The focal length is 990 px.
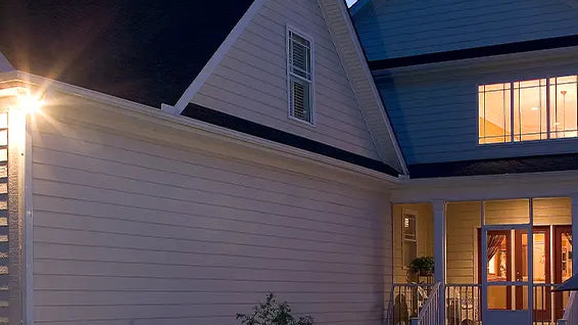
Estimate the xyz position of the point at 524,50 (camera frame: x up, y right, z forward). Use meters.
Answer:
(2.29, 4.81, 19.99)

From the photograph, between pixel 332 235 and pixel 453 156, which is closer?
pixel 332 235

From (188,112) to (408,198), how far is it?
792cm

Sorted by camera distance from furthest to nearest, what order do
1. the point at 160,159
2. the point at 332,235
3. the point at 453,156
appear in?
the point at 453,156, the point at 332,235, the point at 160,159

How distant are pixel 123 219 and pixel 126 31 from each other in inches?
149

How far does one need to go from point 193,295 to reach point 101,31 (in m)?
3.98

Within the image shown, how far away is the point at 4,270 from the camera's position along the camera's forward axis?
430 inches

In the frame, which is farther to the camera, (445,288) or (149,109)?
(445,288)

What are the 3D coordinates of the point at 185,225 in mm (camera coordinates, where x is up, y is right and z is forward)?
(-852, -1402, 13631)

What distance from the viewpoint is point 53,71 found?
11321 millimetres

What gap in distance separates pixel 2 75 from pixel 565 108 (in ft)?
42.2

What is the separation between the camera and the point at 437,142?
21.2 meters

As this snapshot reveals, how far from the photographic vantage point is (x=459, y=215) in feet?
73.3

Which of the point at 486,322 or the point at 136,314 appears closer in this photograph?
the point at 136,314

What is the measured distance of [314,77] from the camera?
17.5m

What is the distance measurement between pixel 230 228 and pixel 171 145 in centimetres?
185

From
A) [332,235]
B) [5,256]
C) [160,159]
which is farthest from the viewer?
[332,235]

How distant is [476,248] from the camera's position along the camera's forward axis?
22.1 metres

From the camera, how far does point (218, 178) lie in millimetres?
14376

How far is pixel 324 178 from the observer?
17412 mm

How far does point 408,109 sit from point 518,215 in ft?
11.1

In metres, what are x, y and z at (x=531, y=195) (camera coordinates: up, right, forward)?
(-0.64, 4.64, 18.76)

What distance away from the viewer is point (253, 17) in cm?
1568
